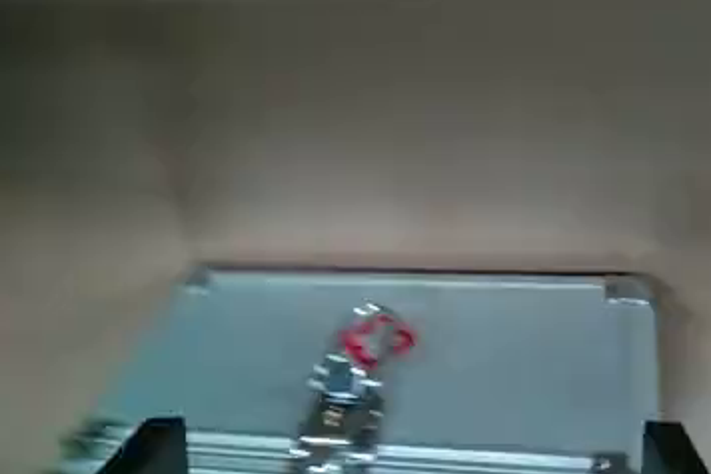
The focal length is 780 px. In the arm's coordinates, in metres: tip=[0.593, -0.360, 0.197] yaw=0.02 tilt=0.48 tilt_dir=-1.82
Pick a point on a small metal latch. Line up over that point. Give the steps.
Small metal latch: pixel (610, 469)
Spot straight below the gripper: (513, 39)
Offset right in the picture ~ 0.049 m
Offset up in the picture ~ -0.114 m
Picture right, in the arm's axes = (cos(yaw), sin(yaw)) = (cos(0.02), sin(0.02)) = (1.000, 0.020)
Picture up, in the arm's axes = (-sin(yaw), cos(yaw)) = (-0.020, 1.000)
Move = offset right * picture right + offset up * picture up = 0.049 * (1.000, 0.020) + (-0.114) * (-0.020, 1.000) = (0.051, -0.113) m
New position = tip + move = (0.593, -0.360) + (0.051, -0.113) = (0.644, -0.473) m
Distance to move = sqrt(0.051**2 + (-0.113)**2) = 0.124 m
Already lined up (within 0.02 m)? 0.124 >= 0.02, so no
